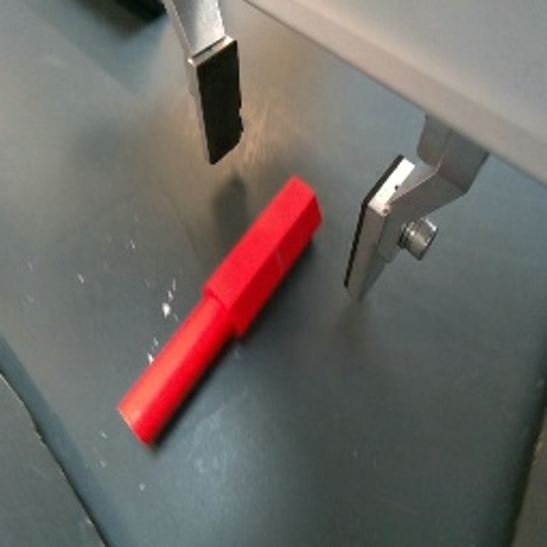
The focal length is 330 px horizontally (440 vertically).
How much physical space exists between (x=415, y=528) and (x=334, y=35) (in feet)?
0.388

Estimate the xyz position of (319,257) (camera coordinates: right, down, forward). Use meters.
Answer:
(0.024, -0.006, 0.156)

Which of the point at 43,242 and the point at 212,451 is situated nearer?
the point at 212,451

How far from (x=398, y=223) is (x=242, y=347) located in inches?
2.81

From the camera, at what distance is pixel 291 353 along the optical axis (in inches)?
5.44

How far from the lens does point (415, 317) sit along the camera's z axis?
0.143 m

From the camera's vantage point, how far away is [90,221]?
167 millimetres

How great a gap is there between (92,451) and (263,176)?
0.121 meters

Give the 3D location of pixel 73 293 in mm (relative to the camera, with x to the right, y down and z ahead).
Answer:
(-88, 7, 151)

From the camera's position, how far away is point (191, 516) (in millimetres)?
116

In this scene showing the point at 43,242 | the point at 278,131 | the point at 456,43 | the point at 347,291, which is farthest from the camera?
the point at 278,131

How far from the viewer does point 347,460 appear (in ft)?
0.400

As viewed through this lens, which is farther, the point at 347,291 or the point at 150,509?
the point at 347,291

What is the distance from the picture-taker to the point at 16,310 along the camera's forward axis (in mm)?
148

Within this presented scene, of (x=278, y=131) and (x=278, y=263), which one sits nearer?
(x=278, y=263)

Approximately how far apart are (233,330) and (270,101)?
117mm

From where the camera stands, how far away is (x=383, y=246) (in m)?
0.114

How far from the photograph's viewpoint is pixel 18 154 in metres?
0.186

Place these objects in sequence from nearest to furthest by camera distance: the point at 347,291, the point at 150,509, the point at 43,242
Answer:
the point at 150,509 < the point at 347,291 < the point at 43,242

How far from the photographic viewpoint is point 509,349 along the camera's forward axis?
0.137 m

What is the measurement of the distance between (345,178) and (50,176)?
15.9 centimetres

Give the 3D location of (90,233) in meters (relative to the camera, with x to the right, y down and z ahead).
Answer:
(-0.087, -0.015, 0.163)

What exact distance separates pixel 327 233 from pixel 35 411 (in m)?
0.137
